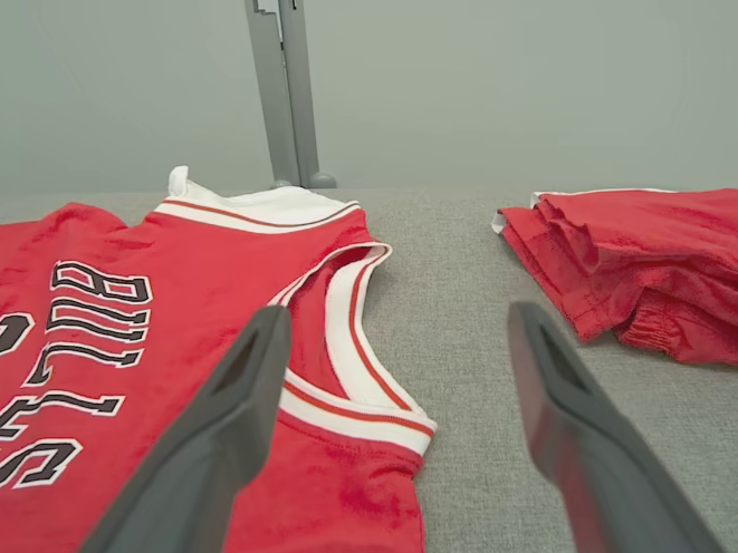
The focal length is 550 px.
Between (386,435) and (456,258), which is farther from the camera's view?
(456,258)

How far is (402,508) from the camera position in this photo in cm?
20.6

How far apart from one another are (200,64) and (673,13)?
616 millimetres

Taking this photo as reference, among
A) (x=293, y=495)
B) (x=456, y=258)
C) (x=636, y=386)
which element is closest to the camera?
(x=293, y=495)

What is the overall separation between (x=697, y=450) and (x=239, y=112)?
68.5cm

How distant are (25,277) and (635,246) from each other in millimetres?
354

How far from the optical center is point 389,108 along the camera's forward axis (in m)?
0.765

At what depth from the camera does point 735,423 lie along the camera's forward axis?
24.3 cm

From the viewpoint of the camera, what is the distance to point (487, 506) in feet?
0.705

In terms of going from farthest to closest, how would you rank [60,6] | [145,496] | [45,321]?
[60,6], [45,321], [145,496]

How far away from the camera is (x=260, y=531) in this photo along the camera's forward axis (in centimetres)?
20.4

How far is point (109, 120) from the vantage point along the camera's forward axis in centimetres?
76.2

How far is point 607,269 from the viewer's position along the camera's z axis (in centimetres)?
27.7

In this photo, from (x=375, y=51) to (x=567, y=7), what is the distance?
0.821ft

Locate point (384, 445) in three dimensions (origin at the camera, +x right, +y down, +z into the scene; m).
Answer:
(0.006, 0.069, 0.225)

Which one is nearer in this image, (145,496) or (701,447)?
(145,496)

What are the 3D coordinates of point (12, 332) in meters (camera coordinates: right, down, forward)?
(-0.199, 0.032, 0.308)

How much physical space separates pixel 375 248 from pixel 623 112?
58.5cm

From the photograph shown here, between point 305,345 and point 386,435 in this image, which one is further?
point 305,345

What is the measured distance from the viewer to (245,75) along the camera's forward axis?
73.3 cm

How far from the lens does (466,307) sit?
315mm

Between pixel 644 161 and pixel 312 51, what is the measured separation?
0.500 m

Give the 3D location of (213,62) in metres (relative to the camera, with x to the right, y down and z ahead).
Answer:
(-0.204, -0.280, 0.724)
